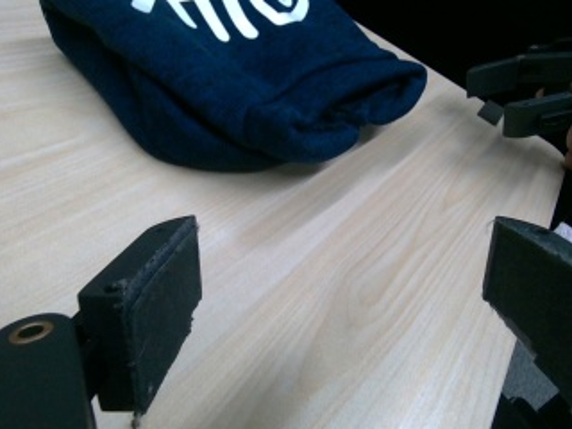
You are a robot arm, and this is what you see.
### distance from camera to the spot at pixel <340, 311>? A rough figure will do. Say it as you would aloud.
Seventeen centimetres.

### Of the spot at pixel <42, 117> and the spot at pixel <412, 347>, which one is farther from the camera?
The spot at pixel <42, 117>.

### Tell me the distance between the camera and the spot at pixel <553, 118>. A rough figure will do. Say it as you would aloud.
Twenty-four centimetres.

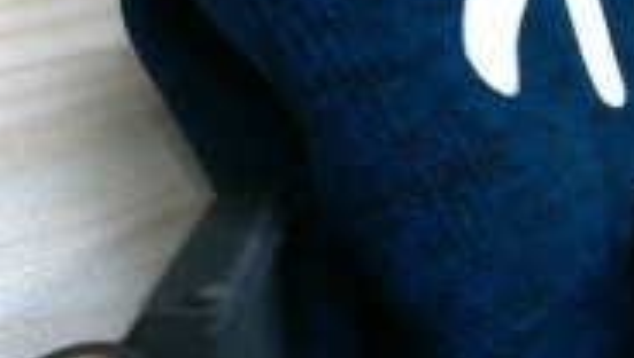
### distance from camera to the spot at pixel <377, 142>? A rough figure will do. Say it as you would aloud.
Eight centimetres.

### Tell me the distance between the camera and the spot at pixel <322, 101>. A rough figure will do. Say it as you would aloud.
Eight centimetres.

